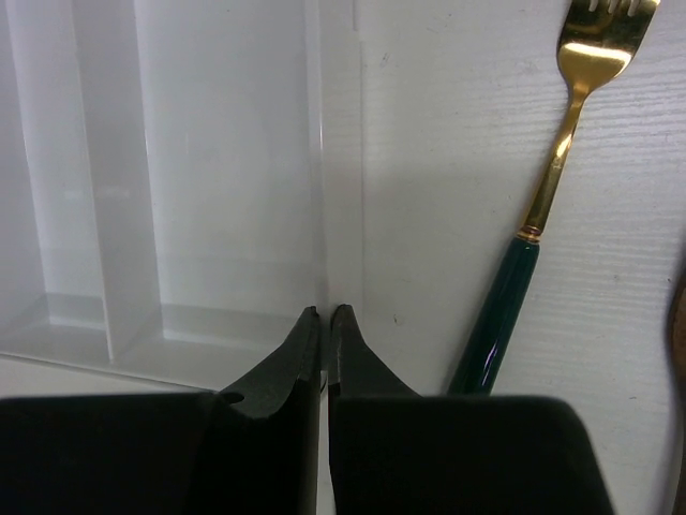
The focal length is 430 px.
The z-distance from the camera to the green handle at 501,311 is 15.5 cm.
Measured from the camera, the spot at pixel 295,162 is 17.5 cm away.
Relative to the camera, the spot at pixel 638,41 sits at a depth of 13.0 cm.
